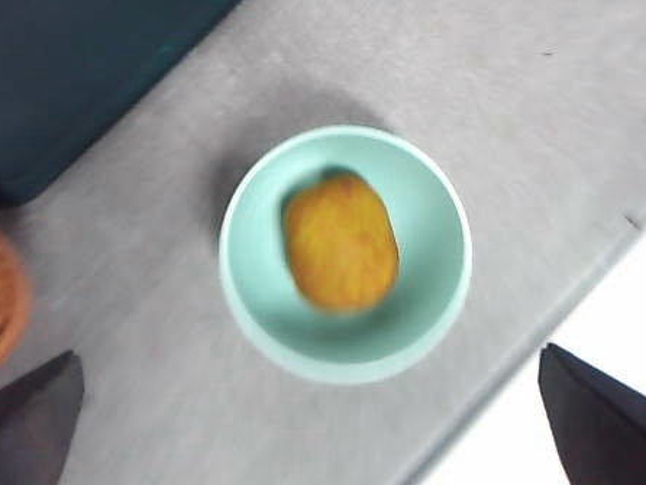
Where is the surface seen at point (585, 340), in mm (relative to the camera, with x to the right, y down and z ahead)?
(148, 55, 379)

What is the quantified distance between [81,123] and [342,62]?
148mm

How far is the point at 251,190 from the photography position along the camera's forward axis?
0.319 m

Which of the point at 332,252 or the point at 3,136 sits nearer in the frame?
the point at 332,252

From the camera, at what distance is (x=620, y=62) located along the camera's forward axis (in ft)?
1.251

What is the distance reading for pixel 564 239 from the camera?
1.238 feet

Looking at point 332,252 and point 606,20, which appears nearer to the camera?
point 332,252

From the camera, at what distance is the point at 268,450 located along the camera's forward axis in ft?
1.192

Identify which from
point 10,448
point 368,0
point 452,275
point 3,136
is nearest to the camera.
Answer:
point 10,448

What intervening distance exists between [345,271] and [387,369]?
51 mm

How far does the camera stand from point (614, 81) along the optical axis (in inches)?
15.00

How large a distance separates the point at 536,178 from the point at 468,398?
5.12 inches

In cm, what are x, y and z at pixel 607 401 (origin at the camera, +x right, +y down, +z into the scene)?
(4.2, 2.3, 10.0)

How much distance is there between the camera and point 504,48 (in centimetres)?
37.7

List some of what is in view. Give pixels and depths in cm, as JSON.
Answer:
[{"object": "golden fruit", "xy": [342, 242], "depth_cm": 32.4}, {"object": "bowl", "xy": [252, 296], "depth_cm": 32.8}]

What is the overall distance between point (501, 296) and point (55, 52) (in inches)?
11.08

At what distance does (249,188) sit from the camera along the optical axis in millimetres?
318

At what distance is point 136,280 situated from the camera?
0.360 metres
